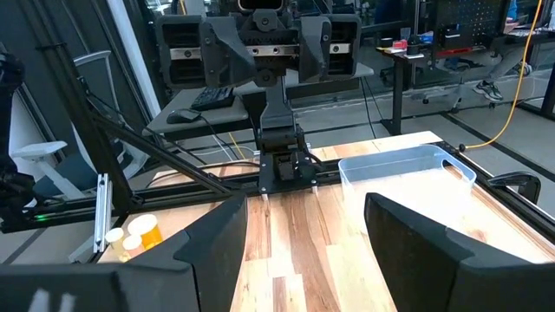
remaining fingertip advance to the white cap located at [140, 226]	29.8 cm
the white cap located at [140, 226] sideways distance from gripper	left by 25.0 cm
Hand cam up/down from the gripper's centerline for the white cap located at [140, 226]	down
